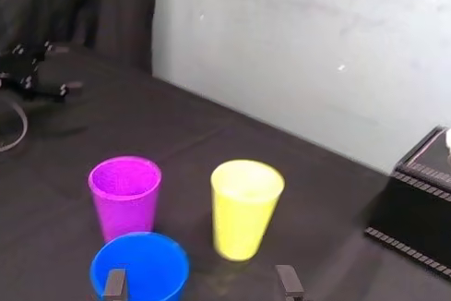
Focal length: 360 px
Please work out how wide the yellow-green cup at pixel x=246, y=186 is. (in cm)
5.6
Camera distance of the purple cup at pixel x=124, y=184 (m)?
0.361
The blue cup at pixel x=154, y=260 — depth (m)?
0.276
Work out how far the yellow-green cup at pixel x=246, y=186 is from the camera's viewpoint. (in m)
0.364
